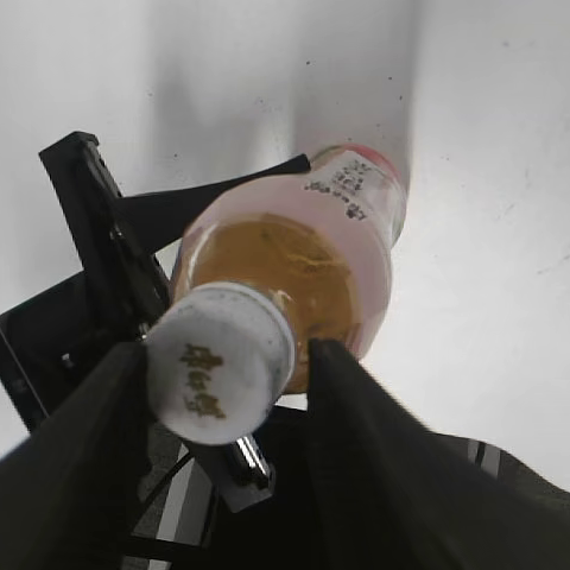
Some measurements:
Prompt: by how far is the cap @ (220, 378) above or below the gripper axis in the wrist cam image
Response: Up by 1.1 cm

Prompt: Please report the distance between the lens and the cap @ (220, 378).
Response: 10.5 cm

